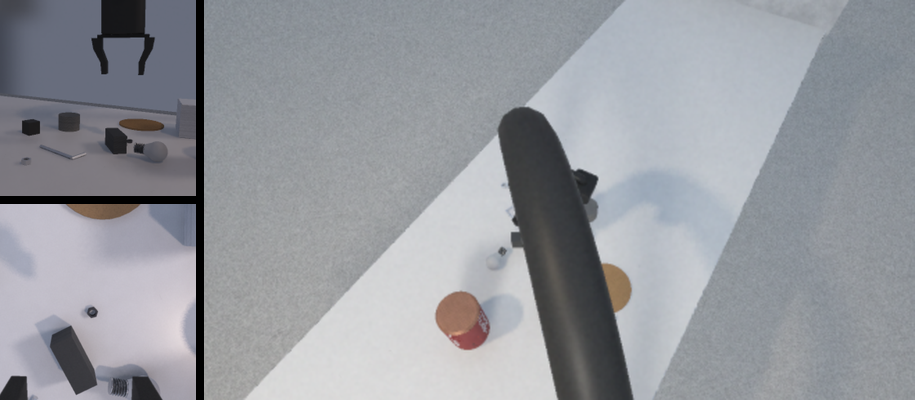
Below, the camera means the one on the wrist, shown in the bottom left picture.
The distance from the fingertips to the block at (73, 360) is 10.2 cm.
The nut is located 12.6 cm from the end effector's fingertips.
